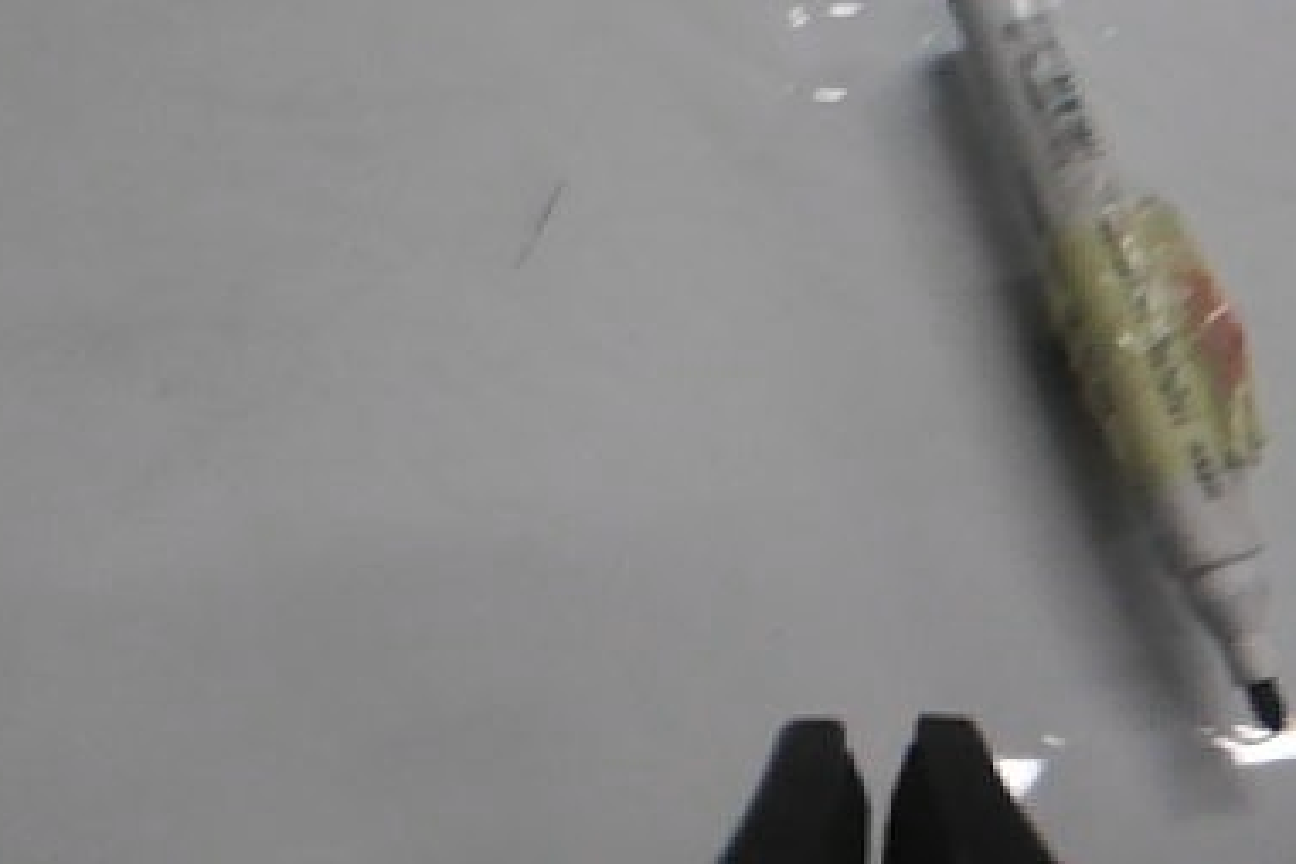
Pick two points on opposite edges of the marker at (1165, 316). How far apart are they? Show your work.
Actual size ≈ 2.6 cm
Opposite edges: (1072, 362), (1219, 291)
Apparent size = sqrt((1219 - 1072)^2 + (362 - 291)^2) = 163 px
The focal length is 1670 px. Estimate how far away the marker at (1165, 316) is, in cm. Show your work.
Depth = focal length * actual size / apparent size = 1670 * 2.6 / 163 = 26.6 cm
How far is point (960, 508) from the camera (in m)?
0.271
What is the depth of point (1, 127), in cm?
28.0
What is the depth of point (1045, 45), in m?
0.269
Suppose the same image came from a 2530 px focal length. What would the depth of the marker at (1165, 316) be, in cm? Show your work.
Depth = focal length * actual size / apparent size = 2530 * 2.6 / 163 = 40.4 cm
